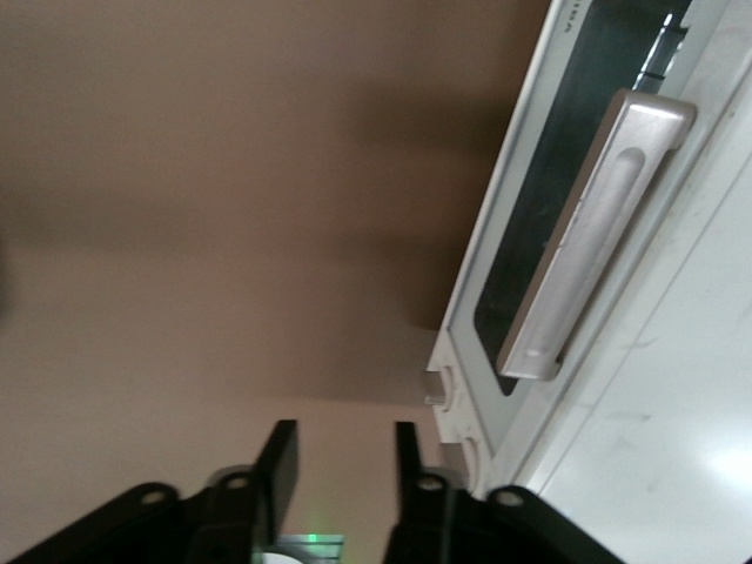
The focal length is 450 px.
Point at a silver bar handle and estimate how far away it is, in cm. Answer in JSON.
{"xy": [643, 126], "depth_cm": 16.0}
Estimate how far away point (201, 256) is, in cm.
37.5
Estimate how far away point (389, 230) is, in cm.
38.2
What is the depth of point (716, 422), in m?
0.227
